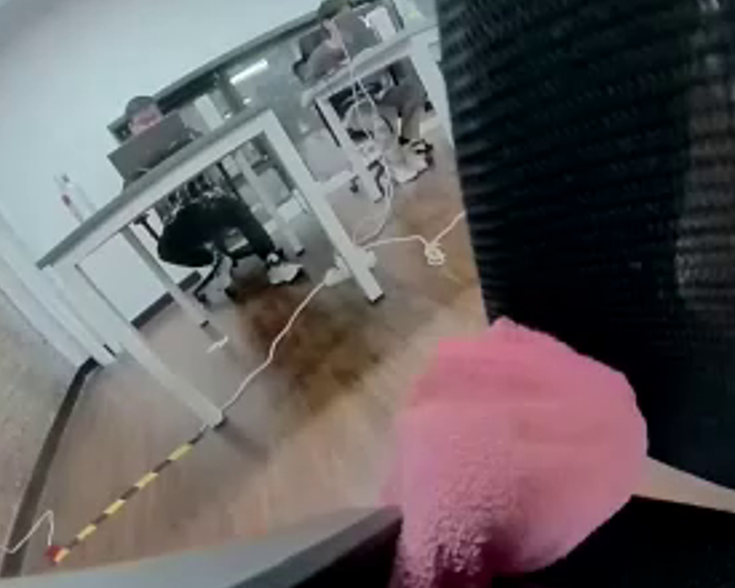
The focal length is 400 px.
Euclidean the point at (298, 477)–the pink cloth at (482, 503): 96.1 centimetres
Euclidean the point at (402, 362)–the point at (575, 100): 103.1 centimetres
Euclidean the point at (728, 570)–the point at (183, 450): 151.6 centimetres
